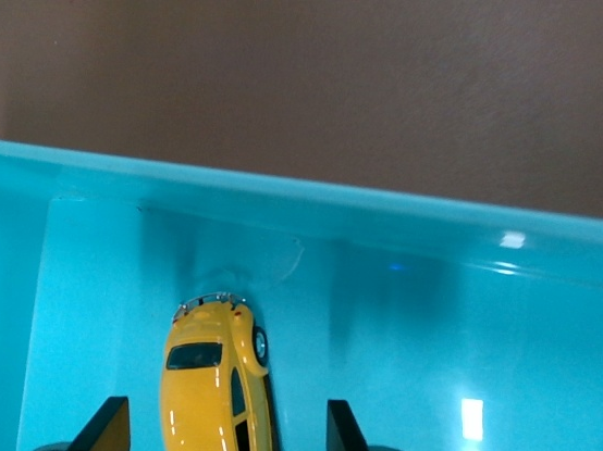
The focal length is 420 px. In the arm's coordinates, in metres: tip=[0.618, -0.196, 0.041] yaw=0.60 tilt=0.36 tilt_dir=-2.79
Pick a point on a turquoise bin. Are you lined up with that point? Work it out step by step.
Turquoise bin: at (445, 315)
Spot straight below the gripper: (253, 394)
Error right in the image ≈ 0.081 m
Error up in the image ≈ 0.035 m
Image right, in the arm's axes = (cos(yaw), sin(yaw)) = (cos(0.60), sin(0.60)) = (0.825, 0.565)
Image up, in the arm's axes = (-sin(yaw), cos(yaw)) = (-0.565, 0.825)
Move = error right · image right + error up · image up = 0.081 · (0.825, 0.565) + 0.035 · (-0.565, 0.825) = (0.047, 0.075) m
New position = tip + move = (0.618, -0.196) + (0.047, 0.075) = (0.665, -0.121) m
Distance to move = √(0.047² + 0.075²) = 0.089 m
Lined up (within 0.02 m)? 0.089 ≥ 0.02, so no
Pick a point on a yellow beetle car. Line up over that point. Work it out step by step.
Yellow beetle car: at (216, 396)
Spot straight below the gripper: (253, 394)
Error right in the image ≈ -0.012 m
Error up in the image ≈ 0.002 m
Image right, in the arm's axes = (cos(yaw), sin(yaw)) = (cos(0.60), sin(0.60)) = (0.825, 0.565)
Image up, in the arm's axes = (-sin(yaw), cos(yaw)) = (-0.565, 0.825)
Move = error right · image right + error up · image up = -0.012 · (0.825, 0.565) + 0.002 · (-0.565, 0.825) = (-0.011, -0.005) m
New position = tip + move = (0.618, -0.196) + (-0.011, -0.005) = (0.607, -0.201) m
Distance to move = √((-0.011)² + (-0.005)²) = 0.012 m
Lined up already (within 0.02 m)? 0.012 < 0.02, so yes
